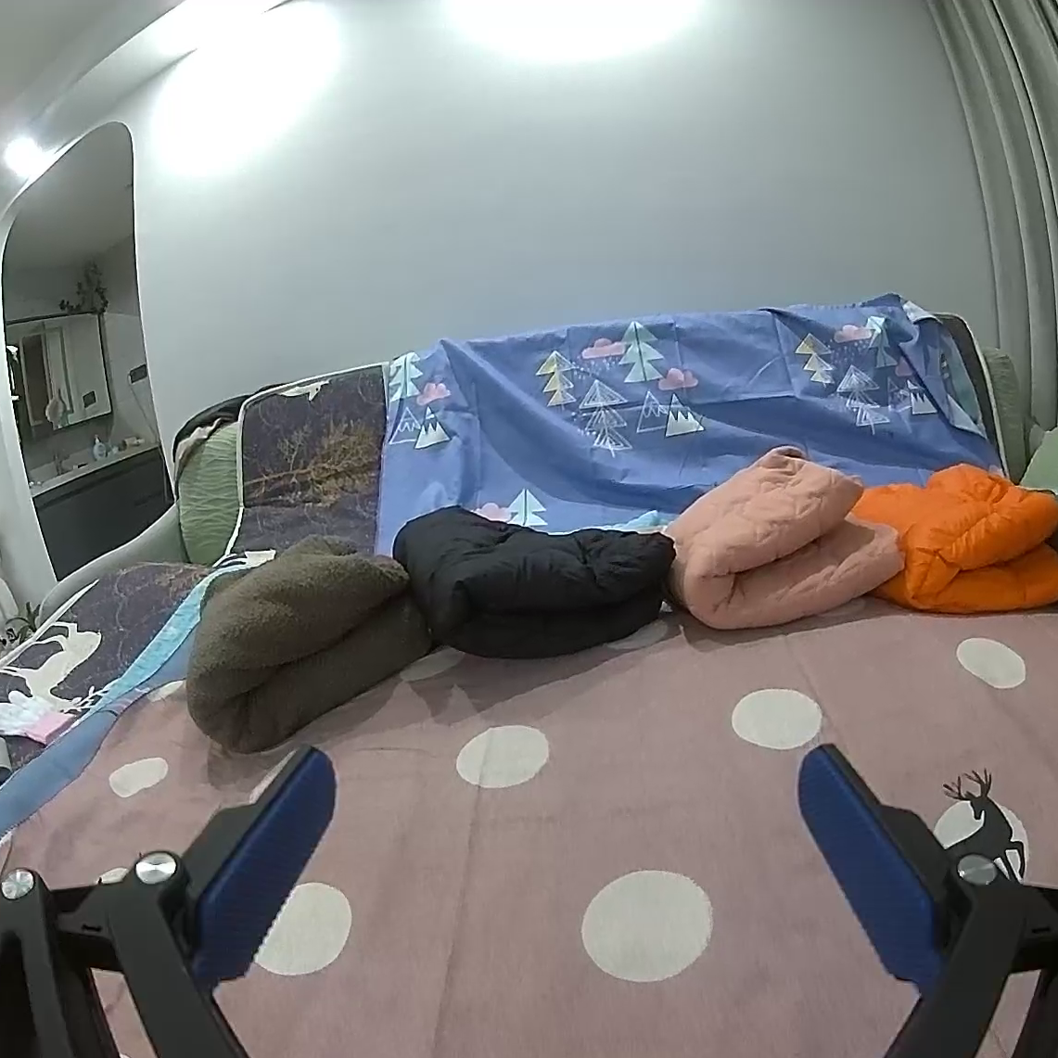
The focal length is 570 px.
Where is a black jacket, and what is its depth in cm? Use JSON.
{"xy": [498, 590], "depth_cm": 47.3}
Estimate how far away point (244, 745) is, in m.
0.468
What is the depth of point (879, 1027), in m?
0.172
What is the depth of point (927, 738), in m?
0.332
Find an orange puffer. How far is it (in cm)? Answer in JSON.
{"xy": [972, 536], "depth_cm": 44.9}
